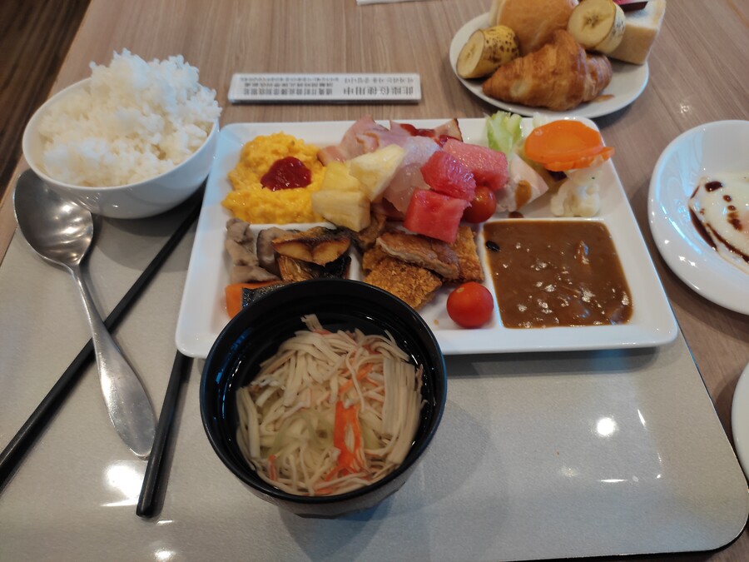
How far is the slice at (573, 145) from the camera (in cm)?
36.9
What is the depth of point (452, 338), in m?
0.35
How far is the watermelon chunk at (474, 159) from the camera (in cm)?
34.9
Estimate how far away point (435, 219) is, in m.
0.32
